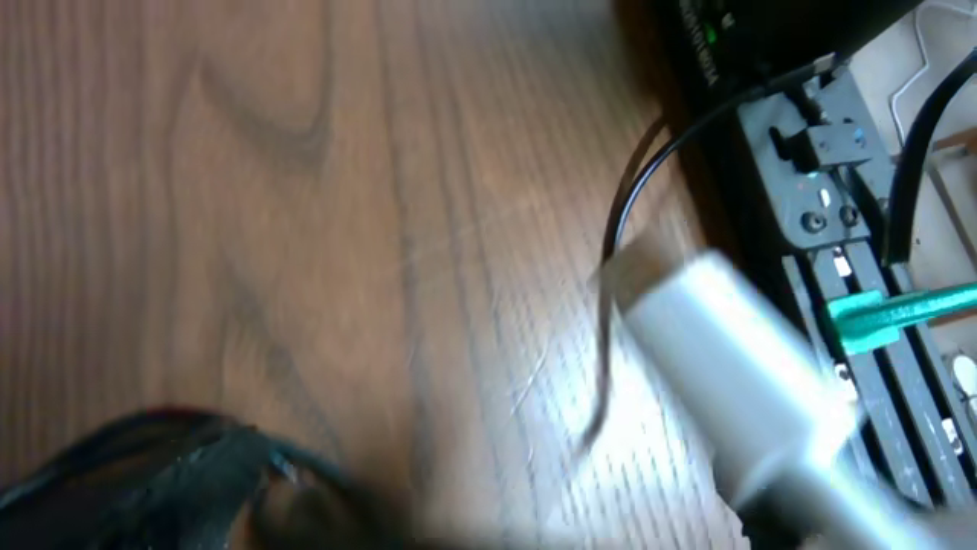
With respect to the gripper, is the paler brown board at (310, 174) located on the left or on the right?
left
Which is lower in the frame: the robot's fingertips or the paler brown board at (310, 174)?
the robot's fingertips
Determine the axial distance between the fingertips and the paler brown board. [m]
approximately 0.114 m
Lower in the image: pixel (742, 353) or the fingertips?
the fingertips
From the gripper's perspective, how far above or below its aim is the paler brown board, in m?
up: 0.024 m
